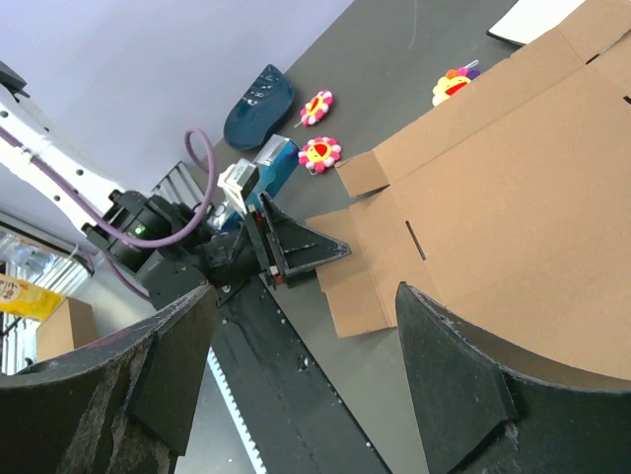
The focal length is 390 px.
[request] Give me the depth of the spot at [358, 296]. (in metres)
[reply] 0.454m
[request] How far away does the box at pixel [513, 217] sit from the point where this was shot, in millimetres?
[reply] 417mm
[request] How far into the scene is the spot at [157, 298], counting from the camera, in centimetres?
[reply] 36.1cm
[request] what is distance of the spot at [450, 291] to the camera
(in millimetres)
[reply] 416mm
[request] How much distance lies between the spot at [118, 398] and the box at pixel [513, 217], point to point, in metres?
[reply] 0.430m
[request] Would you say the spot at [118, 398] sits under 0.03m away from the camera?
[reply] no
